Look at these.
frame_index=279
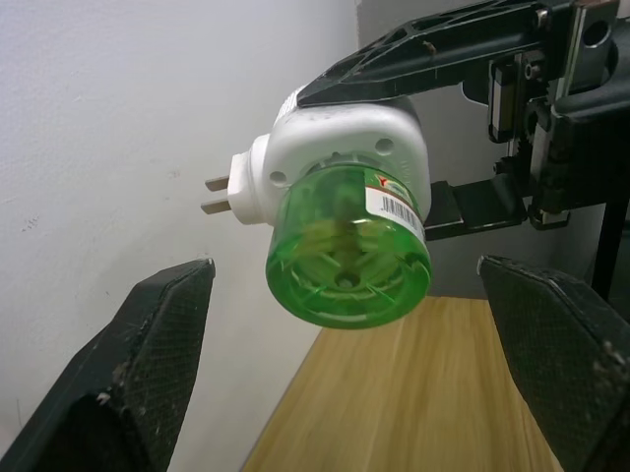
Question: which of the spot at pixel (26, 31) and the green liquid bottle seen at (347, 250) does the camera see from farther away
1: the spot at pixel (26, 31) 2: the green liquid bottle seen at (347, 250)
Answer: 1

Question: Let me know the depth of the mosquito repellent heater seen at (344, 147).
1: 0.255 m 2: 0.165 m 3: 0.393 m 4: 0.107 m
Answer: 4

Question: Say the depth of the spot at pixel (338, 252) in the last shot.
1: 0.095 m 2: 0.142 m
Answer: 1

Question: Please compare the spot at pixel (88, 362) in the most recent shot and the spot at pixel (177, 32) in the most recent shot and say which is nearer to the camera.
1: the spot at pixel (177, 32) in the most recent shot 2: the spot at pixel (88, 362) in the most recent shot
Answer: 2

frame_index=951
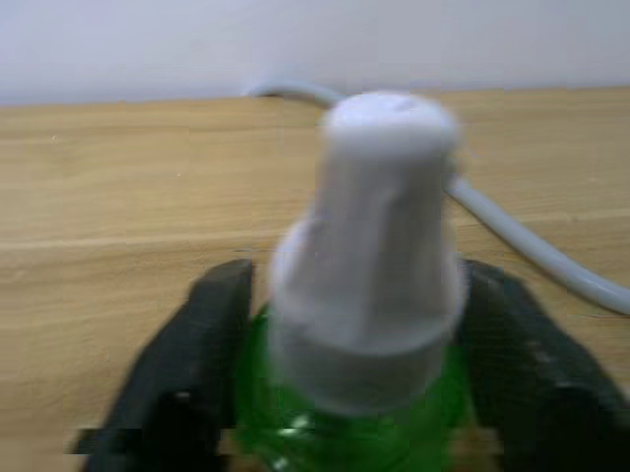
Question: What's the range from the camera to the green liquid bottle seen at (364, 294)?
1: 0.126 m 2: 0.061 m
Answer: 2

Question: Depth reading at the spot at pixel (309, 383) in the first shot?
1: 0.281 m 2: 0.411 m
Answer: 2

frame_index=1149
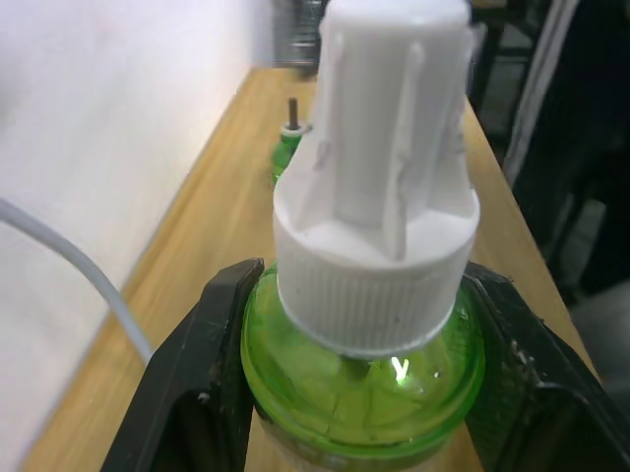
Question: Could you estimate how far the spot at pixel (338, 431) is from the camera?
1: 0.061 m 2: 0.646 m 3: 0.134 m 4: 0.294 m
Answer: 1

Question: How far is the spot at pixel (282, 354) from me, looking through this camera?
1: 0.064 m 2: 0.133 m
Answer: 1

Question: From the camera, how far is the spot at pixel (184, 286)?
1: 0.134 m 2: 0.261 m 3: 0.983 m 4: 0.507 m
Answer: 2

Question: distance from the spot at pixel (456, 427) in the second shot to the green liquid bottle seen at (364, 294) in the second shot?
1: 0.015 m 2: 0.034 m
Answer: 2

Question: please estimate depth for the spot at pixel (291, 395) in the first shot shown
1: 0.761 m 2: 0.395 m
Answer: 2

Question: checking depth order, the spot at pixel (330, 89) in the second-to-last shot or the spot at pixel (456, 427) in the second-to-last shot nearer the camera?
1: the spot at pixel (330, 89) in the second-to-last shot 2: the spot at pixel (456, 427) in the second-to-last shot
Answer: 2

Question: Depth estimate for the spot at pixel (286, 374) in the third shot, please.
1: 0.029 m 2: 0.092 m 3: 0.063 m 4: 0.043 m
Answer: 3

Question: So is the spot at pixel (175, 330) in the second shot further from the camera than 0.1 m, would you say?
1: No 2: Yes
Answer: 1

